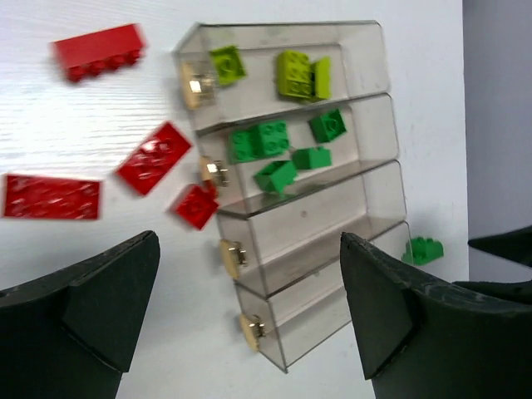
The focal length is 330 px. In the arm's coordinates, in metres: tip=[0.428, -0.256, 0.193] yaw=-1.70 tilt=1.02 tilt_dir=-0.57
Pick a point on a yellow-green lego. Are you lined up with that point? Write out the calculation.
Yellow-green lego: pixel (294, 68)
Where the gripper would land if lowered straight down: (144, 220)
Offset right in the picture ≈ 0.149 m
Offset up in the picture ≈ 0.160 m
Picture right, in the arm's axes = (cos(yaw), sin(yaw)) = (cos(-1.70), sin(-1.70)) = (-0.129, -0.992)
Picture up, in the arm's axes = (-sin(yaw), cos(yaw)) = (0.992, -0.129)
Move = offset right × picture right + offset up × picture up = 0.149 × (-0.129, -0.992) + 0.160 × (0.992, -0.129) = (0.139, -0.168) m
New position = tip + move = (0.428, -0.256) + (0.139, -0.168) = (0.567, -0.424) m
Distance to move = √(0.139² + (-0.168)²) = 0.218 m
Lined up (within 0.02 m)? 0.218 ≥ 0.02, so no
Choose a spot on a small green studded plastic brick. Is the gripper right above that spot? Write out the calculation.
Small green studded plastic brick: pixel (226, 58)
Where the gripper would land if lowered straight down: (144, 220)
Offset right in the picture ≈ 0.068 m
Offset up in the picture ≈ 0.153 m
Picture right, in the arm's axes = (cos(yaw), sin(yaw)) = (cos(-1.70), sin(-1.70)) = (-0.129, -0.992)
Picture up, in the arm's axes = (-sin(yaw), cos(yaw)) = (0.992, -0.129)
Move = offset right × picture right + offset up × picture up = 0.068 × (-0.129, -0.992) + 0.153 × (0.992, -0.129) = (0.143, -0.087) m
New position = tip + move = (0.428, -0.256) + (0.143, -0.087) = (0.571, -0.343) m
Distance to move = √(0.143² + (-0.087)²) = 0.167 m
Lined up (within 0.02 m)? 0.167 ≥ 0.02, so no
